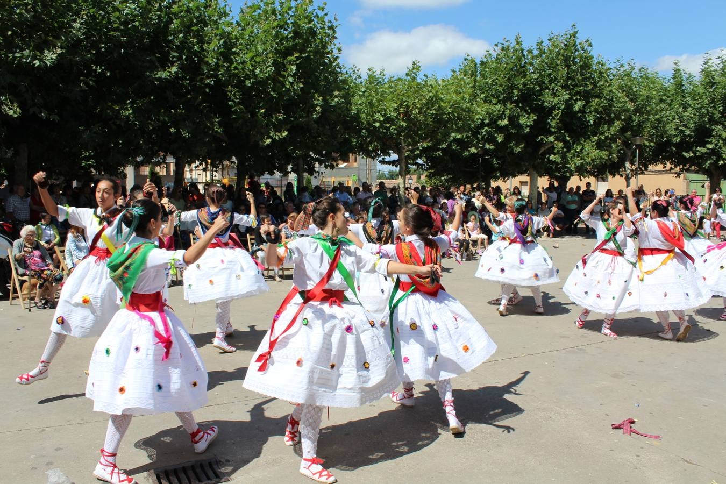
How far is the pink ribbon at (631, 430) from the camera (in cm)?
493.8
